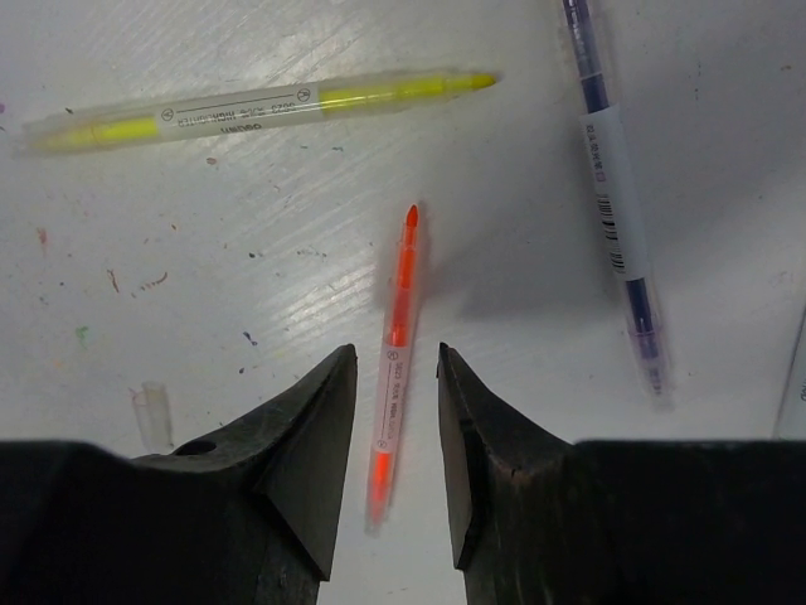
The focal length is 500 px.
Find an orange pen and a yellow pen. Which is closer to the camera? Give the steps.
Orange pen: pixel (398, 324), depth ≈ 16.7 cm
Yellow pen: pixel (300, 103), depth ≈ 13.7 cm
Comparison: 13.7 < 16.7
Answer: yellow pen
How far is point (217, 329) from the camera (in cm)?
17.9
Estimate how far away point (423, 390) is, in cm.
17.9
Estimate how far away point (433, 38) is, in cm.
12.6
